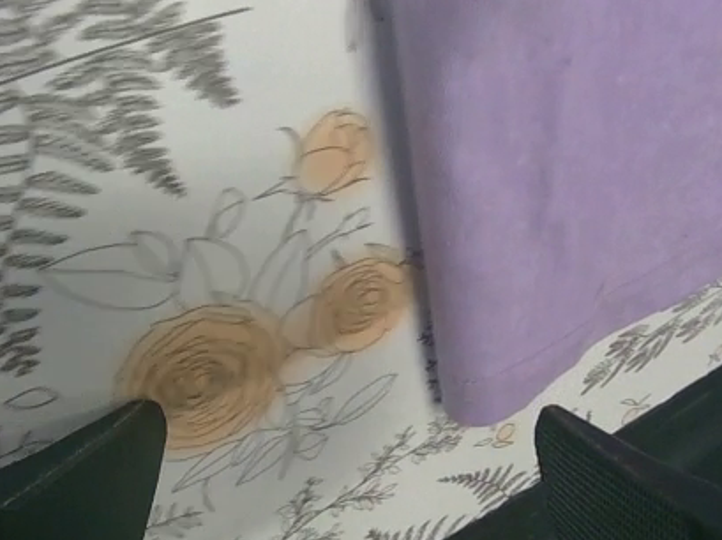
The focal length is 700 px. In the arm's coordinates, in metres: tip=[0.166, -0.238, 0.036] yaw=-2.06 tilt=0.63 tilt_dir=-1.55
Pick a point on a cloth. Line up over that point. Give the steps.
Cloth: at (652, 94)
Where the gripper would land: (292, 364)
Offset right in the picture ≈ 0.107 m
Offset up in the picture ≈ 0.050 m
Picture right, in the arm's axes = (cos(yaw), sin(yaw)) = (cos(-2.06), sin(-2.06)) = (-0.470, -0.883)
Picture up, in the arm's axes = (-sin(yaw), cos(yaw)) = (0.883, -0.470)
Move = offset right × picture right + offset up × picture up = 0.107 × (-0.470, -0.883) + 0.050 × (0.883, -0.470) = (-0.006, -0.118) m
Goal = tip + move = (0.166, -0.238) + (-0.006, -0.118) = (0.160, -0.356) m
Distance to move = √((-0.006)² + (-0.118)²) = 0.118 m
Already lined up (within 0.02 m)? 0.118 ≥ 0.02, so no
